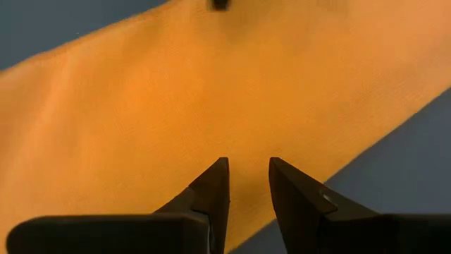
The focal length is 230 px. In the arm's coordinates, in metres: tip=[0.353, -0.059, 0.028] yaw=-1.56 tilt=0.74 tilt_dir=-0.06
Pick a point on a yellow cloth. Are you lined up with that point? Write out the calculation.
Yellow cloth: pixel (285, 78)
Spot straight below the gripper: (242, 177)
Gap right in the picture: about 0.027 m
Gap up in the picture: about 0.060 m
Picture right, in the arm's axes = (cos(yaw), sin(yaw)) = (cos(-1.56), sin(-1.56)) = (0.011, -1.000)
Picture up, in the arm's axes = (-sin(yaw), cos(yaw)) = (1.000, 0.011)
Move = gap right * picture right + gap up * picture up = 0.027 * (0.011, -1.000) + 0.060 * (1.000, 0.011) = (0.060, -0.026) m
Target = tip + move = (0.353, -0.059) + (0.060, -0.026) = (0.413, -0.085) m
Distance to move = sqrt(0.060^2 + (-0.026)^2) = 0.065 m
Lined up (within 0.02 m)? 0.065 >= 0.02, so no
